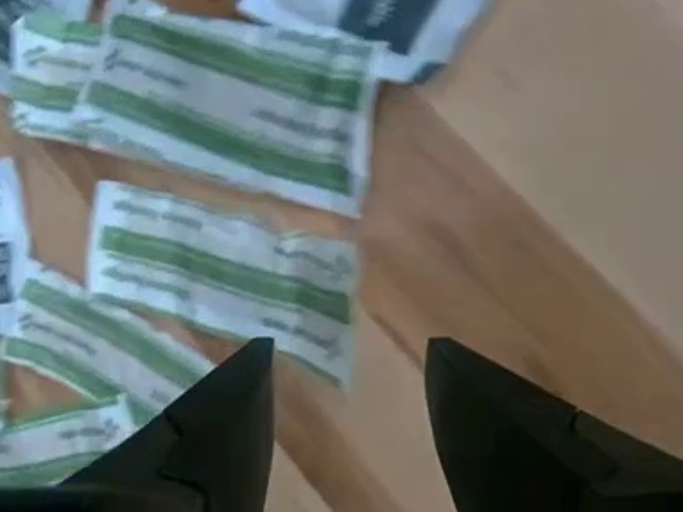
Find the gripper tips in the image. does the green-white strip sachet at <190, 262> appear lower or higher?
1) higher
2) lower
1

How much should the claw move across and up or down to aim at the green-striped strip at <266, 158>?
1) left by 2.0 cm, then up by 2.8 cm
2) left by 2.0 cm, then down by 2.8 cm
1

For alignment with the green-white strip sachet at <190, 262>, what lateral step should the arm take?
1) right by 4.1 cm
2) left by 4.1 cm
2

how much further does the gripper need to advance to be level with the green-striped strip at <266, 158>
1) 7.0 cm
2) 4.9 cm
2

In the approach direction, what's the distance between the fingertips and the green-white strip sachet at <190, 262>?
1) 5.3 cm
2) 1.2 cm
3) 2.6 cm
1

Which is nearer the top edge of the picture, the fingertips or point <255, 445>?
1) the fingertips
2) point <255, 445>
1

